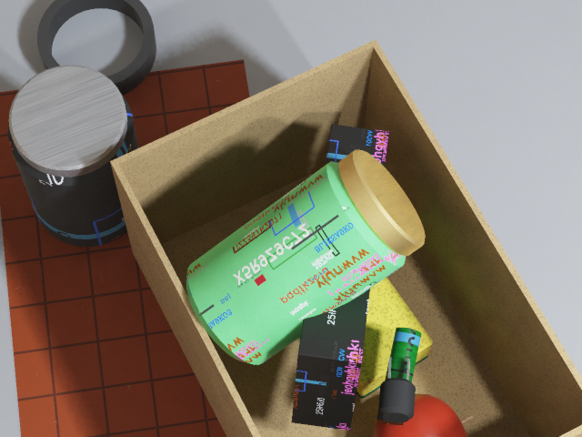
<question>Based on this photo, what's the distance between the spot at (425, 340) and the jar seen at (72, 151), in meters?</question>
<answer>about 0.286 meters</answer>
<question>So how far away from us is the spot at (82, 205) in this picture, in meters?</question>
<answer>about 1.106 meters</answer>
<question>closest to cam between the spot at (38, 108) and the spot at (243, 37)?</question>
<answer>the spot at (38, 108)</answer>
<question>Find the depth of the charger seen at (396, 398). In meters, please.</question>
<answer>about 1.030 meters</answer>
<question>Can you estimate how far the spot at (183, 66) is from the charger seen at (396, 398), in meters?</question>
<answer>about 0.360 meters</answer>
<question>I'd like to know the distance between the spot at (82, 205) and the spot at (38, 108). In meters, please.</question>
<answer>about 0.078 meters</answer>
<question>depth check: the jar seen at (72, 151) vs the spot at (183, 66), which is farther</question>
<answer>the spot at (183, 66)</answer>
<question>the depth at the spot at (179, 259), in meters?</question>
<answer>about 1.179 meters</answer>
